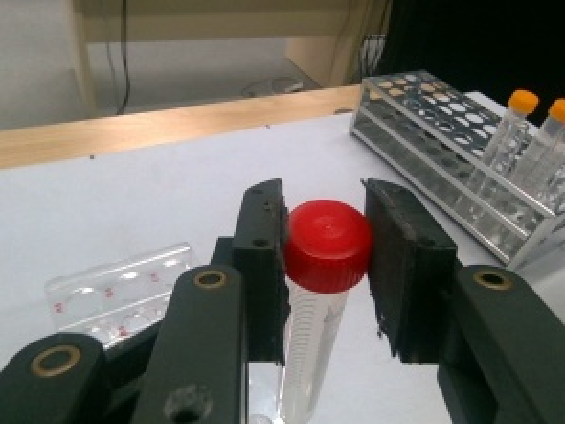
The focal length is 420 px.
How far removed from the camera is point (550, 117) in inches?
14.07

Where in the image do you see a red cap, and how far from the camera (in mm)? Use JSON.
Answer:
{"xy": [326, 256], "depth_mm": 93}

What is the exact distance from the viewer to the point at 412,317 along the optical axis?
8.1 centimetres

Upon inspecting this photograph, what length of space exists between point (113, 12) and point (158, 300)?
1.421 metres

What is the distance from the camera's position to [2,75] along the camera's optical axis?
183.6 centimetres

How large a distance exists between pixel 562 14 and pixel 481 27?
0.762 feet

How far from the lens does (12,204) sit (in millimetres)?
345

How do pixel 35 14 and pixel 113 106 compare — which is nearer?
pixel 113 106

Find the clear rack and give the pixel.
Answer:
[113, 290]

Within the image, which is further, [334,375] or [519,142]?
[519,142]

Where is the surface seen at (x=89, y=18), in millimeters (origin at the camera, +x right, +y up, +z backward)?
(-642, 641, -1363)

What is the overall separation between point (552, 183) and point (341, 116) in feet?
0.861

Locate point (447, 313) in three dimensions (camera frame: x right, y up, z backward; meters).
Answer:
(0.030, -0.019, -0.076)

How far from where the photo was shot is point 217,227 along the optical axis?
362 mm

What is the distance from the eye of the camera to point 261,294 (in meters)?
0.080

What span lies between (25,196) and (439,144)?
394 millimetres

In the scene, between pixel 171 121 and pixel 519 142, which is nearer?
pixel 519 142

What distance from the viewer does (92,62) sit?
5.188 ft

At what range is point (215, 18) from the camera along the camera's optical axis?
1.501 meters
